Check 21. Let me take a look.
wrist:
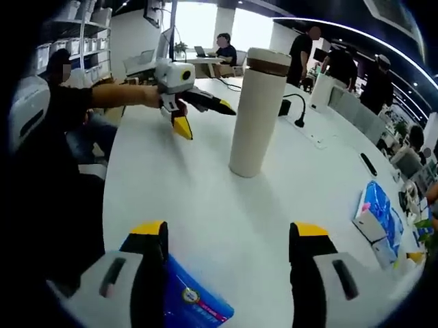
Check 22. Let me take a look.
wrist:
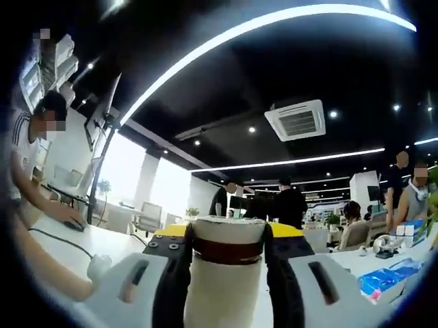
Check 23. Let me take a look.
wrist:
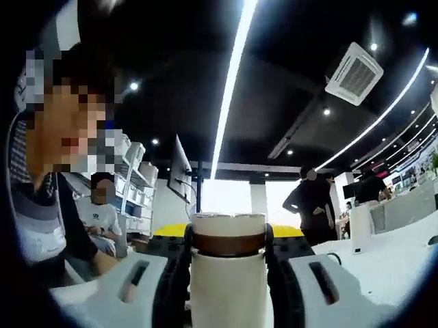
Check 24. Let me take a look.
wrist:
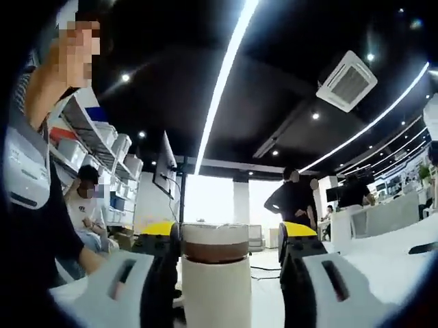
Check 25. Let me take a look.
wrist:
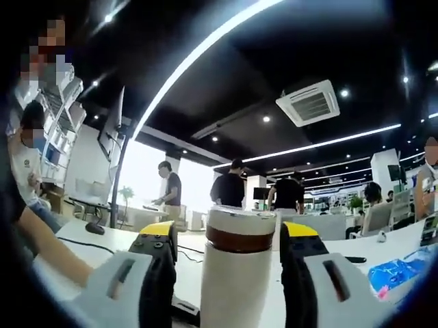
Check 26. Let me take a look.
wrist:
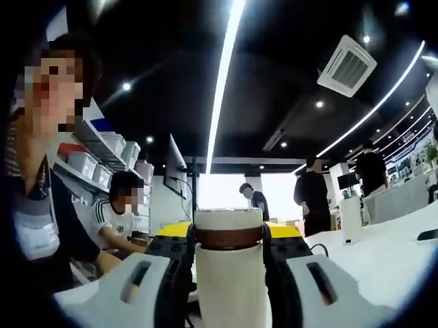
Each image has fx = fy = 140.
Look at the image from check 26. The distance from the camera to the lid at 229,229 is 10 cm.
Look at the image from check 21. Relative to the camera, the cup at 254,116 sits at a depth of 20 cm.
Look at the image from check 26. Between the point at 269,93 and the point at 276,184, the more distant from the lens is the point at 276,184.
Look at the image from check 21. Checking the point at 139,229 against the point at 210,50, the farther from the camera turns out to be the point at 210,50.
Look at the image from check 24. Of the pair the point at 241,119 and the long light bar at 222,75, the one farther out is the point at 241,119.
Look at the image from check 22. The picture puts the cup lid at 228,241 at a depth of 9 cm.
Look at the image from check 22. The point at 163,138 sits 411 cm from the camera.
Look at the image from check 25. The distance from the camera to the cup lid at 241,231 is 9 cm.
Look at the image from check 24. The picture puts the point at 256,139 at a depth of 348 cm.
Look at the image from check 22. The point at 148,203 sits 255 cm from the camera.
